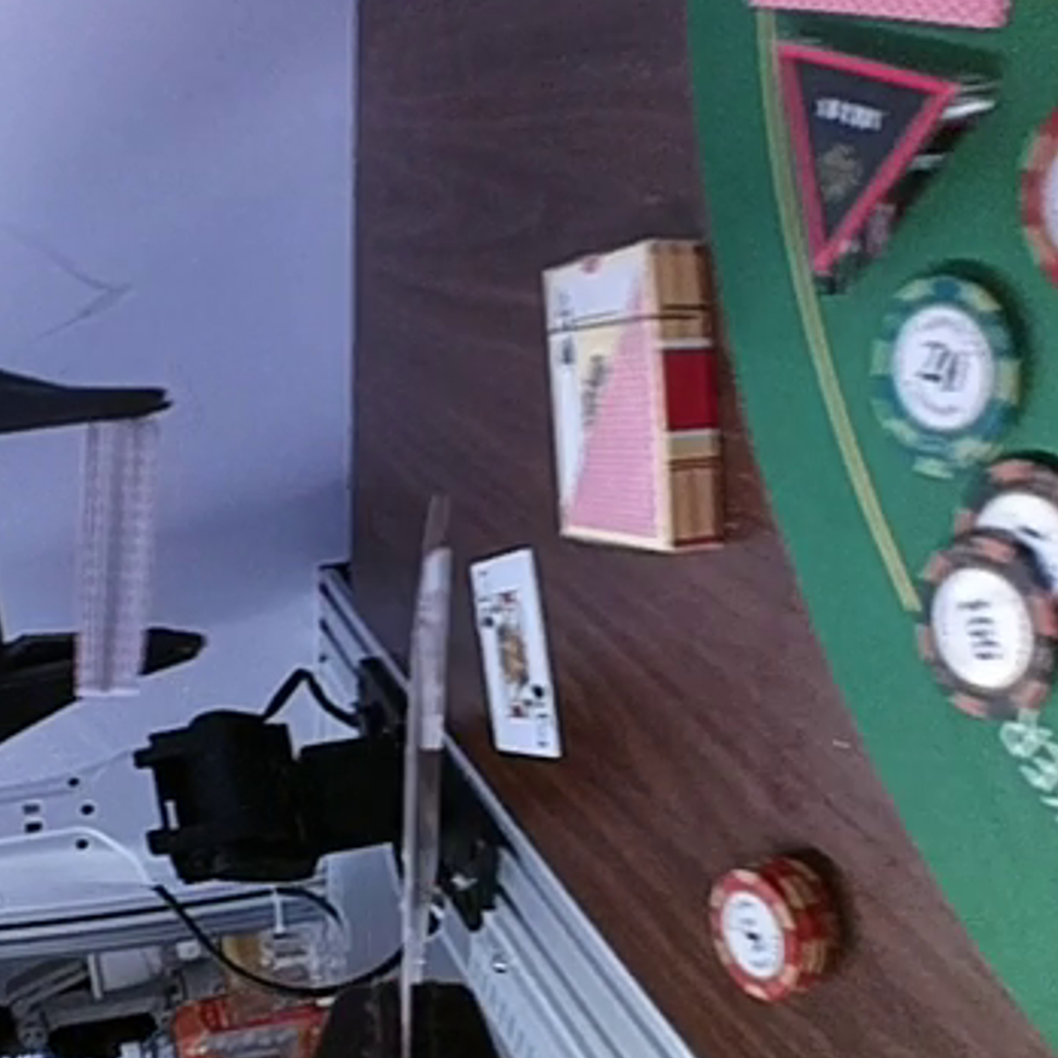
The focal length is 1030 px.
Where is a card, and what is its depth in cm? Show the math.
Location: (509, 618)
Edge pixels: (500, 557), (529, 755)
Apparent size = √((529 - 500)² + (755 - 557)²) = 200 px
Actual size ≈ 8.9 cm
Distance = focal length × actual size / apparent size = 1030 × 8.9 / 200 = 45.8 cm
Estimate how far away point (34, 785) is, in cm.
49.3
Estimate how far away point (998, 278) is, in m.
0.19
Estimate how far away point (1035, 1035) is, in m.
0.18
